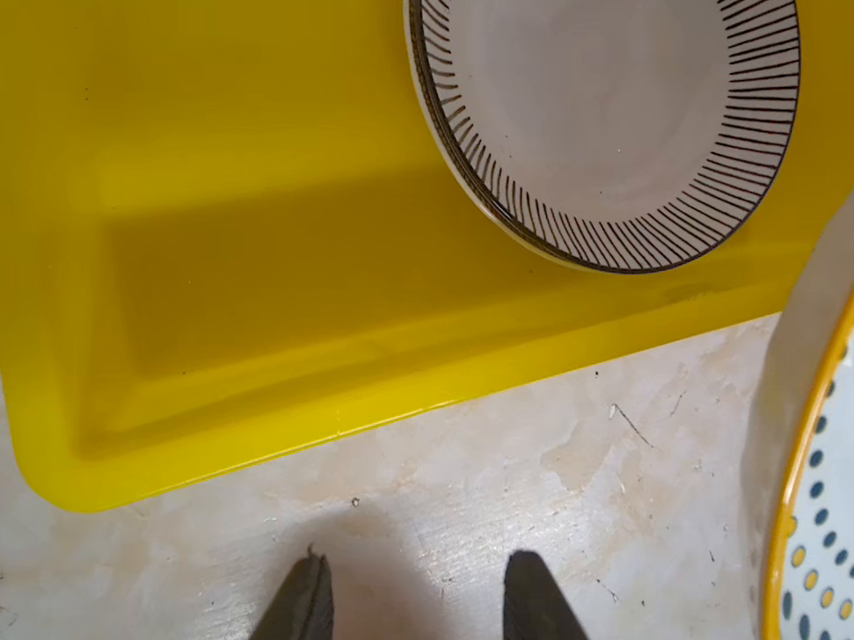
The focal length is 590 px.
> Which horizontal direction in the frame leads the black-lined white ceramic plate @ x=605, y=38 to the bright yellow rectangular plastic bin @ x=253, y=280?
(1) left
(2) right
(1) left
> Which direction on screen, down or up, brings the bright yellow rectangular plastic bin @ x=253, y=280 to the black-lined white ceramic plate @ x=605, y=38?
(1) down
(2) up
(2) up
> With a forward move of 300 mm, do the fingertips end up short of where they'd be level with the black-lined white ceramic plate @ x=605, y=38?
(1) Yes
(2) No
(2) No
